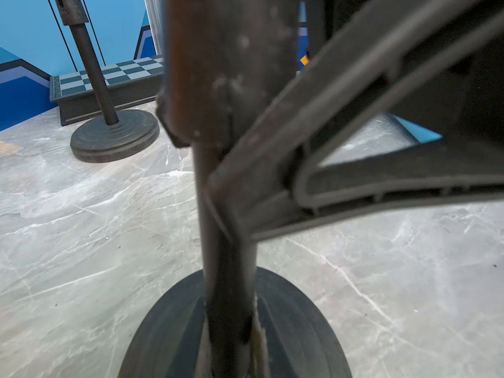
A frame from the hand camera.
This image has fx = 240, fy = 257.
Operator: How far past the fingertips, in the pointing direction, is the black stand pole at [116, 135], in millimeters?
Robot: 227 millimeters
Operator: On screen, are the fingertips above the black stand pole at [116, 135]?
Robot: no
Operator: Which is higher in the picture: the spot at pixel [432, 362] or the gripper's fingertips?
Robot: the gripper's fingertips
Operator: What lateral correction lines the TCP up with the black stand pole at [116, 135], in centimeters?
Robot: left 14 centimeters
